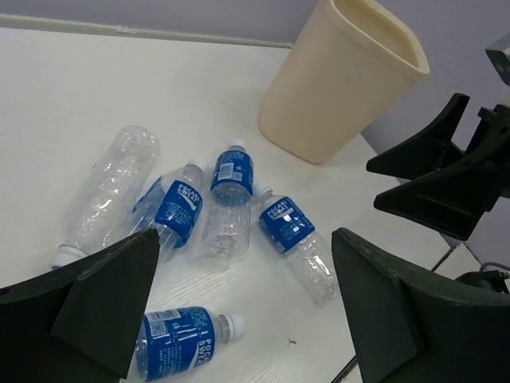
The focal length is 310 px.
How far is the labelled bottle at 225,237 in front of your fingers, counting only the direction they point?
(A) 50 mm
(B) 31 mm
(C) 134 mm
(D) 82 mm
=> (C)
How close are the fingertips to the blue label at 284,221, distance-wise?
(A) 321 mm
(B) 115 mm
(C) 192 mm
(D) 538 mm
=> (A)
Is the labelled bottle at 225,237 right of the gripper or left of it?
(A) right
(B) left
=> (B)
